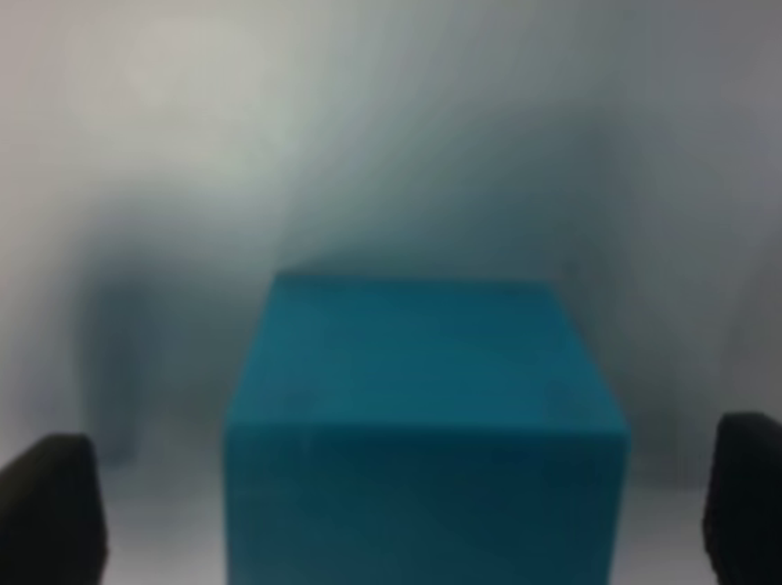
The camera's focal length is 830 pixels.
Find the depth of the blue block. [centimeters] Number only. 9.4
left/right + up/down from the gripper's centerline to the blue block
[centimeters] right: 0.2 and up: 2.1
